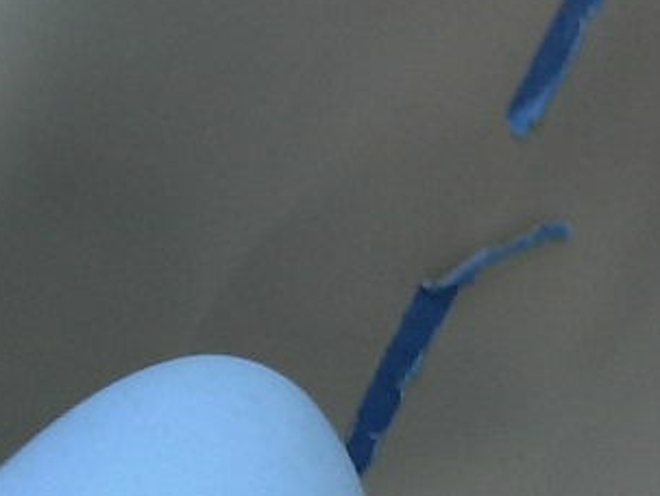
Give the 3D distance separating the spot at pixel x=292, y=381 and the spot at pixel x=88, y=270.
5.7 centimeters.

What depth does the camera see the spot at pixel x=399, y=220 at?
24.8 centimeters.

Quick one: depth of the spot at pixel x=292, y=381?
25.3 centimeters.

If you measured straight from the spot at pixel x=552, y=470 to the spot at pixel x=327, y=305 with a ruler, what would you get?
7.5 centimeters.

Say the depth of the spot at pixel x=552, y=470.
26.3 centimeters.

Depth to the spot at pixel x=88, y=270, please.
24.4 centimeters.

Where along the depth axis is the spot at pixel x=225, y=77, counting from the camera?
23.9 centimeters.

